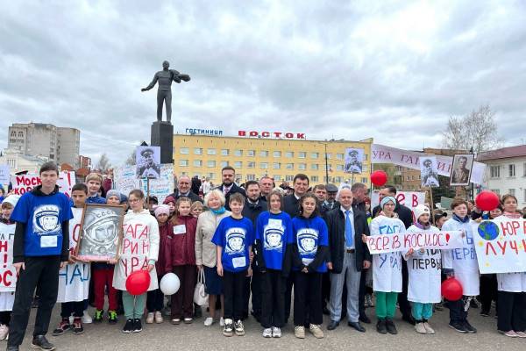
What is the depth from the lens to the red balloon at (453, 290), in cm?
502.3
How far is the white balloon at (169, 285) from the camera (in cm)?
500.8
